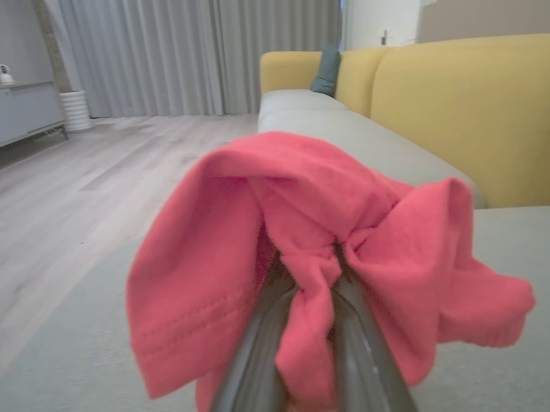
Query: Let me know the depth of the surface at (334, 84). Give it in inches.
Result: around 89.6 in
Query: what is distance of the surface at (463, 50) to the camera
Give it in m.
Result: around 0.792 m
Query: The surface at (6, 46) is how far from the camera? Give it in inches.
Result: around 99.7 in
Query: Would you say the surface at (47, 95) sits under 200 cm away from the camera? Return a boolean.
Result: false
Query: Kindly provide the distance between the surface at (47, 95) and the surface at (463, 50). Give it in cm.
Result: around 300.1 cm
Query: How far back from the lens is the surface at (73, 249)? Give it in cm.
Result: around 111.2 cm
